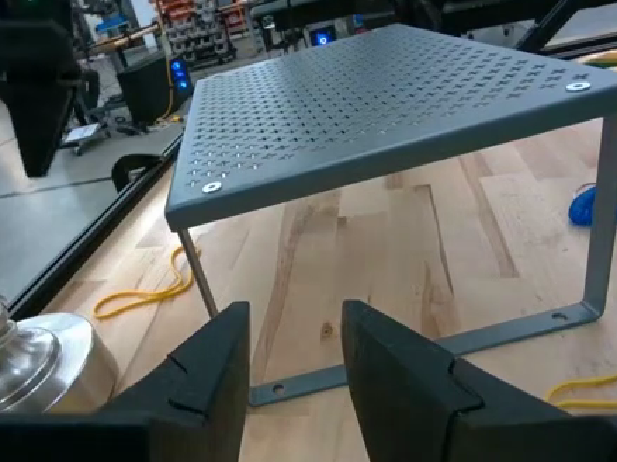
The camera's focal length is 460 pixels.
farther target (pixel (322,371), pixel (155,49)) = pixel (155,49)
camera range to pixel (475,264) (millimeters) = 342
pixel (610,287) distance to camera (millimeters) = 298
